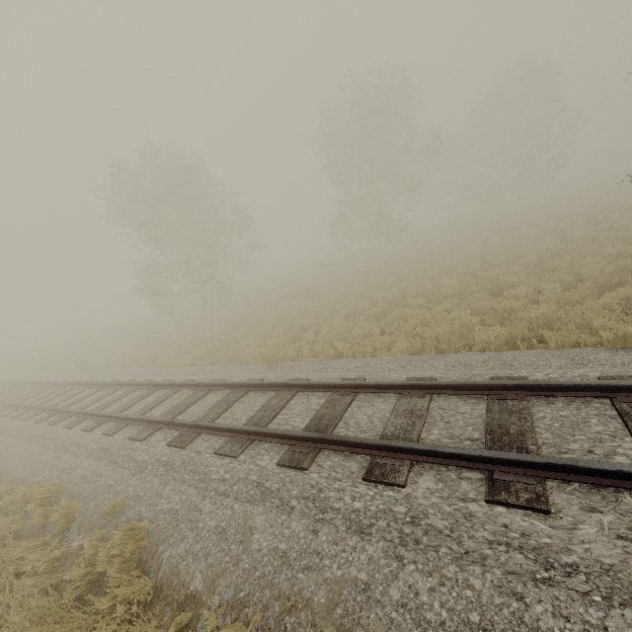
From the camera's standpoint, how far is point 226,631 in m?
2.96

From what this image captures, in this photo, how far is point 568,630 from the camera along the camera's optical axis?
7.64 ft

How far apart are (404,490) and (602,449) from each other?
7.26 feet

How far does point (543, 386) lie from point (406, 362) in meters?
2.84

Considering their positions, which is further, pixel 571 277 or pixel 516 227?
pixel 516 227

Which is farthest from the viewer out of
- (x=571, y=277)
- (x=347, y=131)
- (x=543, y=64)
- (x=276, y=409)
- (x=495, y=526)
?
(x=543, y=64)

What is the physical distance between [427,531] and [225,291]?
2230 centimetres

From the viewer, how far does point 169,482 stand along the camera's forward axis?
532 cm

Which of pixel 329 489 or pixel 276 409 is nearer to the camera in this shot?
pixel 329 489

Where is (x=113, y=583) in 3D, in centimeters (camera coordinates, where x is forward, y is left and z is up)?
(377, 242, -319)

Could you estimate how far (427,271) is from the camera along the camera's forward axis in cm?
1594

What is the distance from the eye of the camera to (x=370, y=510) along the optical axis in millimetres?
3627

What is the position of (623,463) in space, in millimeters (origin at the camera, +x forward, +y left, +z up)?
(3020, -2939, -1411)

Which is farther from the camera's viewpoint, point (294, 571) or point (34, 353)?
point (34, 353)

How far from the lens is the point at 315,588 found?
10.2 feet

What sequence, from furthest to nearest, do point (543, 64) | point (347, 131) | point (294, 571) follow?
point (543, 64), point (347, 131), point (294, 571)

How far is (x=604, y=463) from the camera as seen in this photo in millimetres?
3072

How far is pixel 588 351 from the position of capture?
5609 millimetres

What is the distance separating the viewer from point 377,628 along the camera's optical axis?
2.56 metres

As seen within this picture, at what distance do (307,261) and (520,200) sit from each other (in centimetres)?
2728

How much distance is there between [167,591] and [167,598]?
0.08 metres

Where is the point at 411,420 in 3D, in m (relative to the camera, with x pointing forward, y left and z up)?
(4.78, -1.44, -1.58)

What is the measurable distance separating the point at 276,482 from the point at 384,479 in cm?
155
